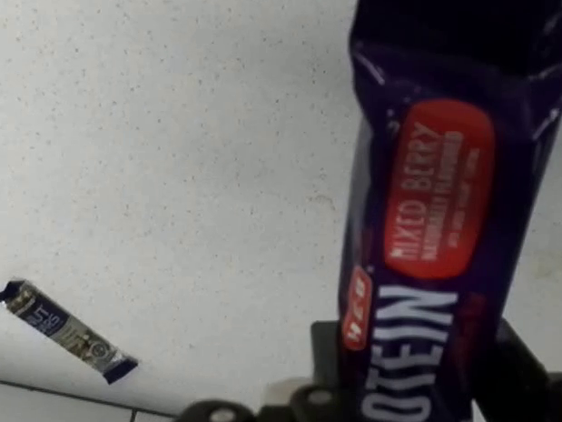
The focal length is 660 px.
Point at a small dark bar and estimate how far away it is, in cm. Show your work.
Position in the image: (65, 331)
Edges: (5, 288), (127, 373)
Span in pixels = sqrt((127 - 5)^2 + (373 - 288)^2) = 149 px
Physical span ≈ 16.1 cm
Distance = focal length * physical span / span in pixels = 660 * 16.1 / 149 = 71.3 cm
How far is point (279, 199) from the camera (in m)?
0.612
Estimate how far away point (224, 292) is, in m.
0.678
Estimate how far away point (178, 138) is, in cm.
57.6
